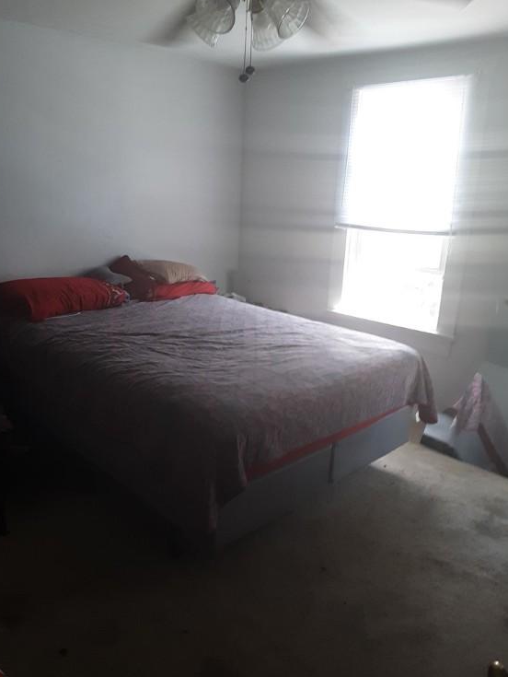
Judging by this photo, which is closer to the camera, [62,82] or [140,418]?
[140,418]

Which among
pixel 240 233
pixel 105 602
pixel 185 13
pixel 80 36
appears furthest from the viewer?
pixel 240 233

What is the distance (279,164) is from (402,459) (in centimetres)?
263

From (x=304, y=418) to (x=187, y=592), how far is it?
82 centimetres

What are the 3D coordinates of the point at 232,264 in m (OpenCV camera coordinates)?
(-0.20, -0.68, 5.00)

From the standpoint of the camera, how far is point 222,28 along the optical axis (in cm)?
279

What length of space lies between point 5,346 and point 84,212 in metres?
1.27

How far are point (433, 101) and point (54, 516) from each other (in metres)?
3.36

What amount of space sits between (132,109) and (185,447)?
2.92 m

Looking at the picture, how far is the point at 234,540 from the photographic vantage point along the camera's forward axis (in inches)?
86.9

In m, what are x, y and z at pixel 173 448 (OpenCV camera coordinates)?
(-0.30, 0.41, 2.05)

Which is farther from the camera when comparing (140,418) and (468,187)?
(468,187)

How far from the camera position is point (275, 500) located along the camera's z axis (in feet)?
7.63

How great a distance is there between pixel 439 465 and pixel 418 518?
25.3 inches

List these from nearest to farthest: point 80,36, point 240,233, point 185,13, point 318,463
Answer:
point 318,463
point 185,13
point 80,36
point 240,233

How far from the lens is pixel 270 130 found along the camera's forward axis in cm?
458

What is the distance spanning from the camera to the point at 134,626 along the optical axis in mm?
1919

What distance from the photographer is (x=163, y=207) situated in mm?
4339

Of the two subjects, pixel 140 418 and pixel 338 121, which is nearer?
pixel 140 418

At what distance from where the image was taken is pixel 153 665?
5.81 feet

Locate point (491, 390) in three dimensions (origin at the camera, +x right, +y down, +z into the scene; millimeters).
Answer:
(1463, 317, 3354)

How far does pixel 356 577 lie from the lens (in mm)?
2228

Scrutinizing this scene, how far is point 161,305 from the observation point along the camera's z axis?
375 centimetres
